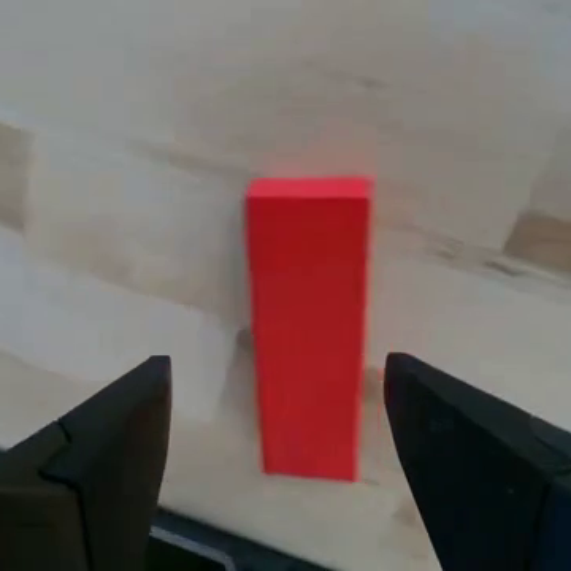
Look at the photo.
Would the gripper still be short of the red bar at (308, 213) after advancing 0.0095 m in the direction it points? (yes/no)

yes

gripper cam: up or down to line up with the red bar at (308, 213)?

up

